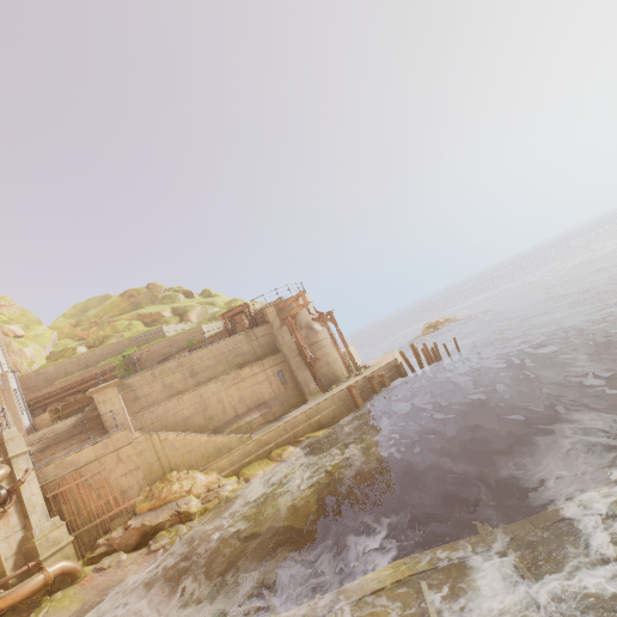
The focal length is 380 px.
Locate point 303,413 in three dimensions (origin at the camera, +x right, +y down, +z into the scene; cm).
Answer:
(-35, 606, 2237)

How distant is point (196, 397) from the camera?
22582mm

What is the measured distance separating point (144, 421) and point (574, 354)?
72.5ft

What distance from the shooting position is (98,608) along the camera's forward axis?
13.0 metres

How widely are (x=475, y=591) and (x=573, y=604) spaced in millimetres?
1396

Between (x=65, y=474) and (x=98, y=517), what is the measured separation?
2.35m

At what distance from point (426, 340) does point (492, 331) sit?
13.5 metres

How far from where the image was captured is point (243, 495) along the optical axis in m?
18.1

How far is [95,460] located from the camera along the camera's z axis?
17.0 m

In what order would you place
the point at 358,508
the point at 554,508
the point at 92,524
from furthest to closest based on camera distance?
the point at 92,524, the point at 358,508, the point at 554,508

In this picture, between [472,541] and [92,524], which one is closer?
[472,541]

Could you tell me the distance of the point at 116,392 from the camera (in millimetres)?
20304

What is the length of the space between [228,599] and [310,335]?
1752cm

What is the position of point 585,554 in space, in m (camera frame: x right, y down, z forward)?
(4.40, 3.91, 6.34)

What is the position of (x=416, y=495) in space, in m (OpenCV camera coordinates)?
(3.37, 5.87, 12.31)

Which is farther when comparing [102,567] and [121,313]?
[121,313]

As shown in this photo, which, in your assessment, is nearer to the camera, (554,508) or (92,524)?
(554,508)

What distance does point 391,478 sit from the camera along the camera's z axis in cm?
1365

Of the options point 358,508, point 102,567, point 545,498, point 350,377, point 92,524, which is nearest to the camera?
point 545,498

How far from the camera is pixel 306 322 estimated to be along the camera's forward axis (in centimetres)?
2783

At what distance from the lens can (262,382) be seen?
24.8 m

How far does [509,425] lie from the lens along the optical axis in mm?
14229

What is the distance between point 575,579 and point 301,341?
20.8 m
